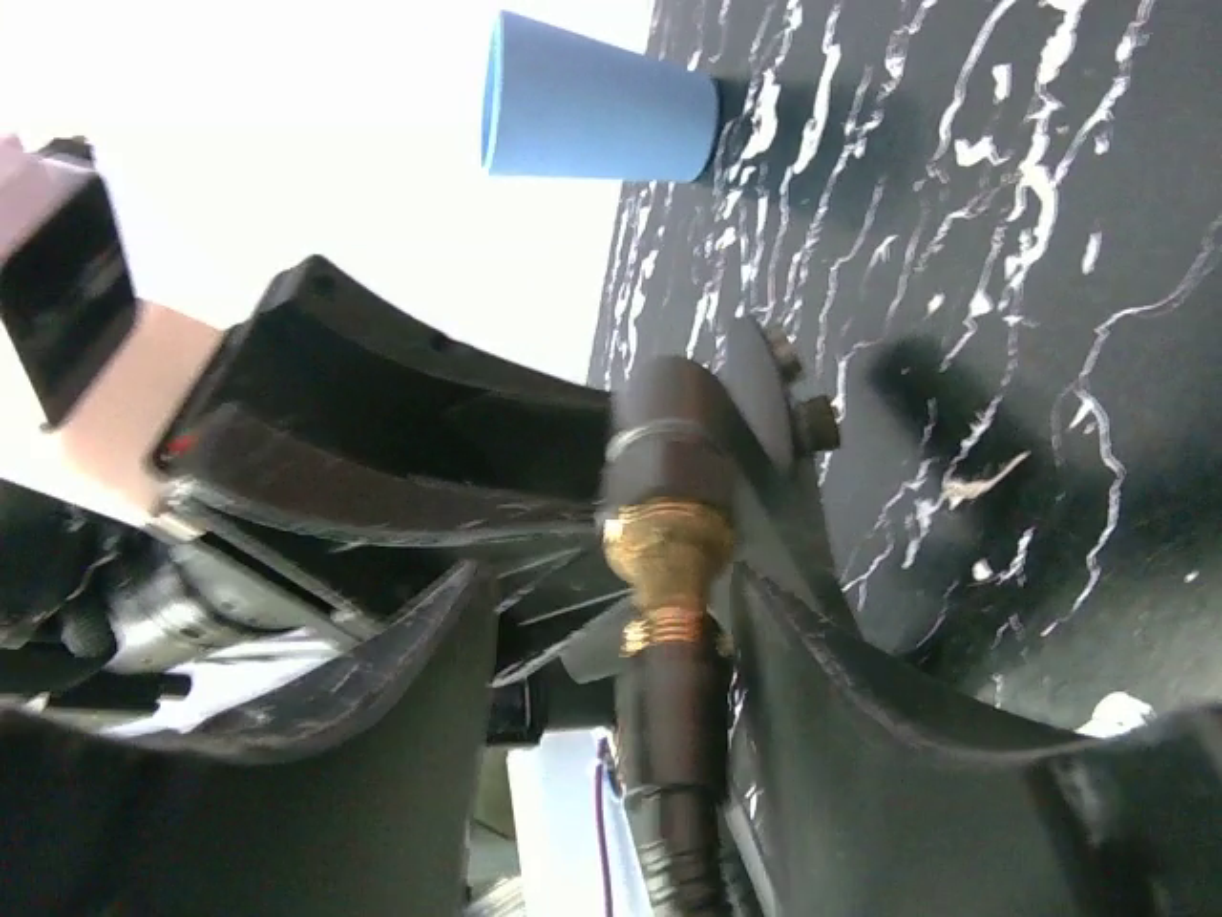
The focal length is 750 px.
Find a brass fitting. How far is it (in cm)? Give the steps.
Pixel: (669, 549)
Endpoints: (661, 501), (686, 640)
Span in pixels = √((686 − 661)² + (640 − 501)²) = 141 px
Real span ≈ 2.7 cm
Distance from the camera = focal length × real span / span in pixels = 750 × 2.7 / 141 = 14.4 cm
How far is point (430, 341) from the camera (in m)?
0.198
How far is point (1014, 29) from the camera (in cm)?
22.1
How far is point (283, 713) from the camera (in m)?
0.072
